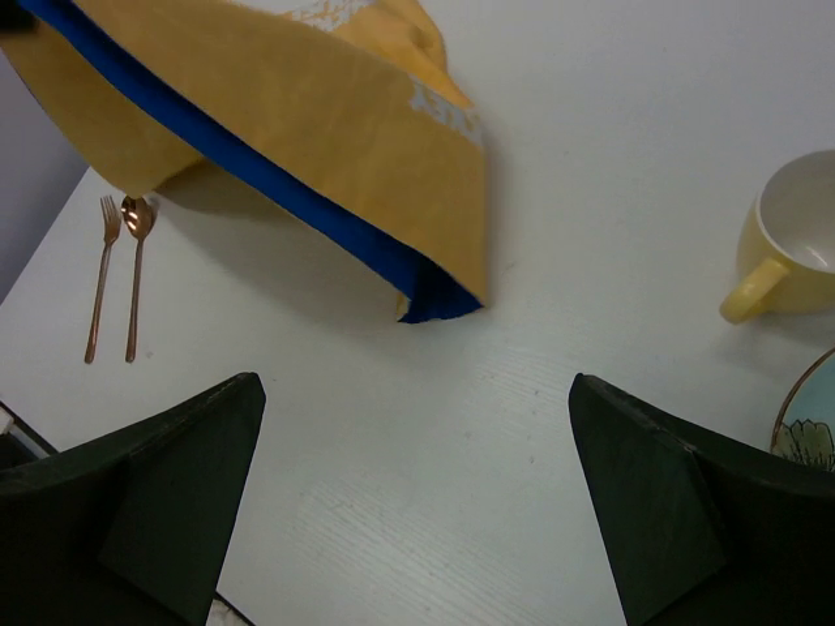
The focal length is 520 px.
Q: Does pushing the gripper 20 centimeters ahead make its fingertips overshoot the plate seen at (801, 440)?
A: Yes.
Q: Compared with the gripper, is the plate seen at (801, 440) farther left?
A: No.
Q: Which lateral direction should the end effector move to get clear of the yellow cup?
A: left
